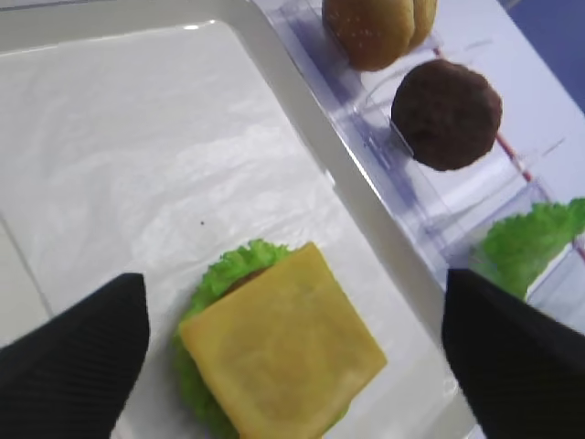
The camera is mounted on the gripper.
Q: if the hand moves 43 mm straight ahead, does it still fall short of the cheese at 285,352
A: Yep.
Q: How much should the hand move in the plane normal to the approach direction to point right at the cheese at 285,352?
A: Left by 4 mm, down by 85 mm.
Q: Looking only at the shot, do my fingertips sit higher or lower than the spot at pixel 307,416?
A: Higher.
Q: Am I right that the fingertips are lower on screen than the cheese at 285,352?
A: Nope.
